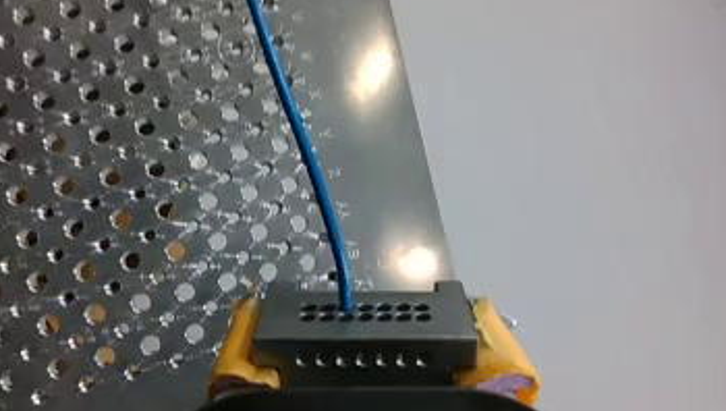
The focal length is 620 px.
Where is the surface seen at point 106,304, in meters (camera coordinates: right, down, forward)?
(-0.116, 0.045, 0.282)

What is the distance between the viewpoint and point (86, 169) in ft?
0.936

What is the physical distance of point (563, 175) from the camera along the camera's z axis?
1.166ft

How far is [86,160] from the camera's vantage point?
28.8 cm

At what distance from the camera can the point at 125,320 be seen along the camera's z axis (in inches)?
11.12

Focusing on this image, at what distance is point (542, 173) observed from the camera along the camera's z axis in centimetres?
35.3

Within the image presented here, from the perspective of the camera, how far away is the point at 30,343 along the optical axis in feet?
0.896

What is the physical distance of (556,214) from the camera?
1.158 ft

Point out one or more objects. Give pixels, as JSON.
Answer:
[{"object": "rigid connector", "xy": [364, 326]}]

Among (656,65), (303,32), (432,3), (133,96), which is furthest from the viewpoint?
(656,65)

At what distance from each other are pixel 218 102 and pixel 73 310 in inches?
4.57

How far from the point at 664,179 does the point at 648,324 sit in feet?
0.280

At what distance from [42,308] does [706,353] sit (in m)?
0.363

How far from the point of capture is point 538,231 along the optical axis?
1.147 feet

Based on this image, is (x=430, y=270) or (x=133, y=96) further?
(x=430, y=270)

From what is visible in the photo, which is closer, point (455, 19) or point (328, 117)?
point (328, 117)

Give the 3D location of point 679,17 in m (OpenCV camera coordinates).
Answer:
(0.187, -0.111, 0.378)

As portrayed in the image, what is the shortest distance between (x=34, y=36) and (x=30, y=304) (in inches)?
4.75
